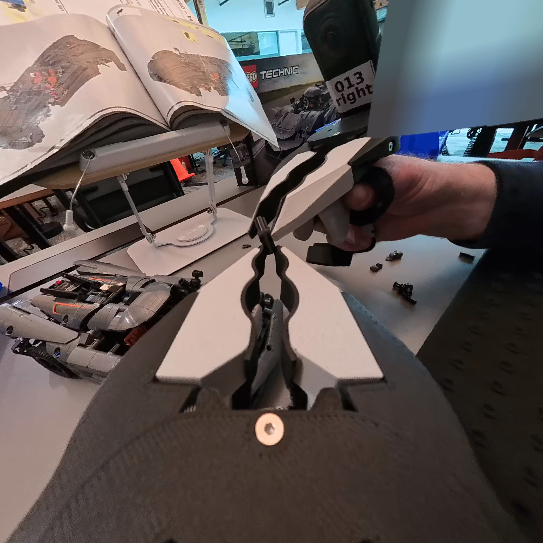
Euclidean distance the stand at pixel (188, 243) to the grey Lego sub-assembly at pixel (265, 346) (centimeters) = 28.7
nearer the camera, the grey Lego sub-assembly at pixel (265, 346) or the open instruction booklet at pixel (88, 73) = grey Lego sub-assembly
the small black pin at pixel (265, 235) z-depth (centimeters) = 13.4
the stand at pixel (188, 243) distance from viewpoint (centimeters) = 42.1
measured distance pixel (21, 514) to the small black pin at pixel (265, 235) (centimeters) = 26.2
pixel (290, 96) distance from lens (centimeters) = 58.2
greater camera distance (pixel (162, 277), pixel (349, 192)) = pixel (162, 277)
